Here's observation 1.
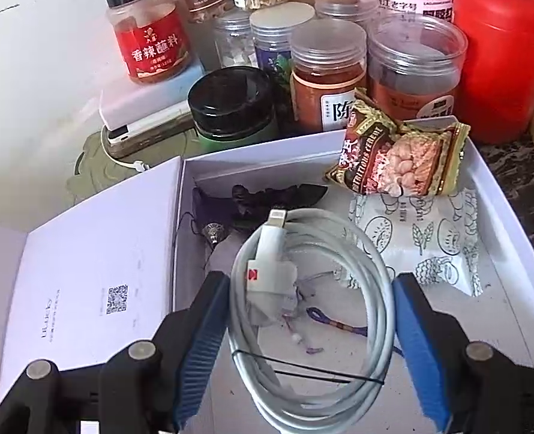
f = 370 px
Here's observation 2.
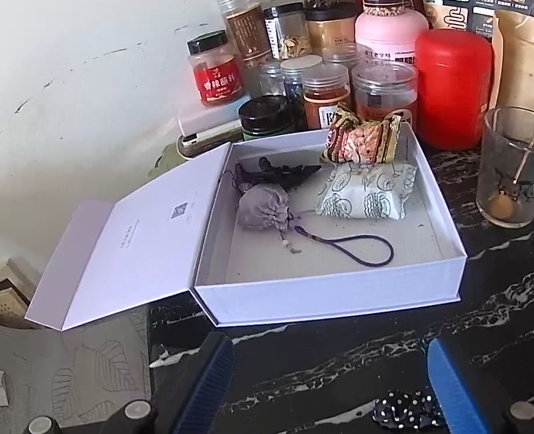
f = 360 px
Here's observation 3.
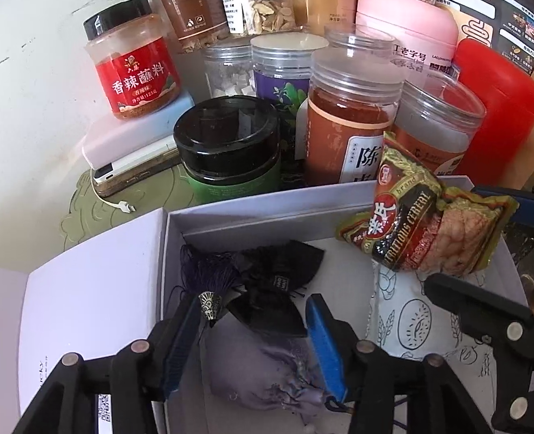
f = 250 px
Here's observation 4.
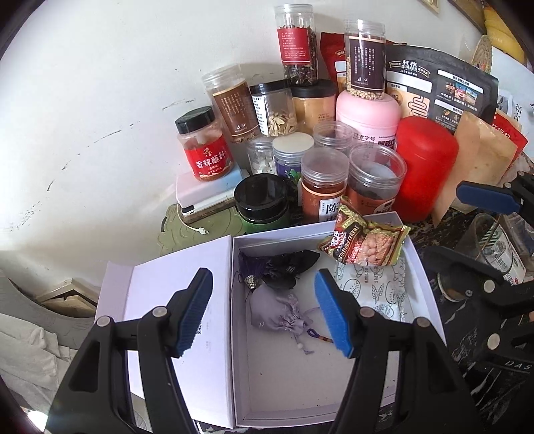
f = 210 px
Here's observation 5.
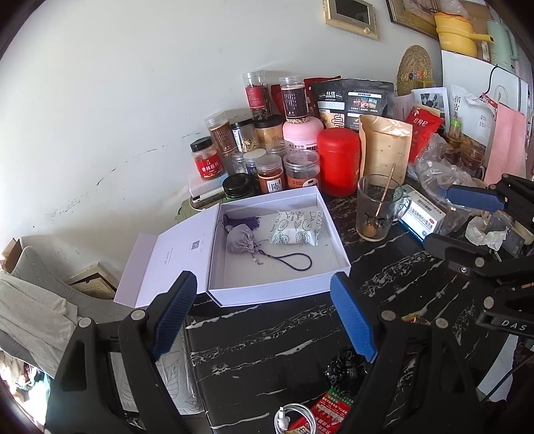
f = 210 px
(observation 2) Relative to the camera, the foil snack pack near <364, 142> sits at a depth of thirty-seven centimetres.
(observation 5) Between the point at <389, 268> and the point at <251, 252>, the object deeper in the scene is the point at <251, 252>.
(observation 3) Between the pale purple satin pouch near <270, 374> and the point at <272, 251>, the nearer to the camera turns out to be the pale purple satin pouch near <270, 374>.
